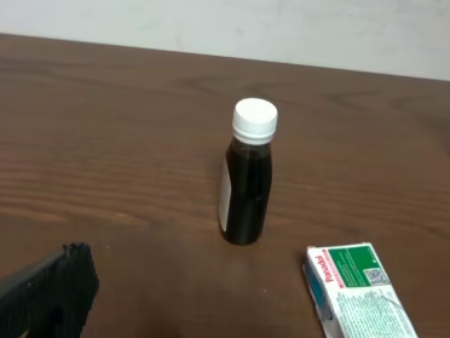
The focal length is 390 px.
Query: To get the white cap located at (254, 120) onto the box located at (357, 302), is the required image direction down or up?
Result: Down
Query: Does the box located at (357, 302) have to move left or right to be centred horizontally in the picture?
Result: Left
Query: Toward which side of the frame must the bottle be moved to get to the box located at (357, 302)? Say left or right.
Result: Right
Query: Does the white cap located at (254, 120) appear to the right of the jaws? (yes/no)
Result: No
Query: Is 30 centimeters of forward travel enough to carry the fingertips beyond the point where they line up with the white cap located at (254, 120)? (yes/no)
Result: Yes
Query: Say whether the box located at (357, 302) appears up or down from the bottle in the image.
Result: Down
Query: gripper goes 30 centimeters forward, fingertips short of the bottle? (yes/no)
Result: No
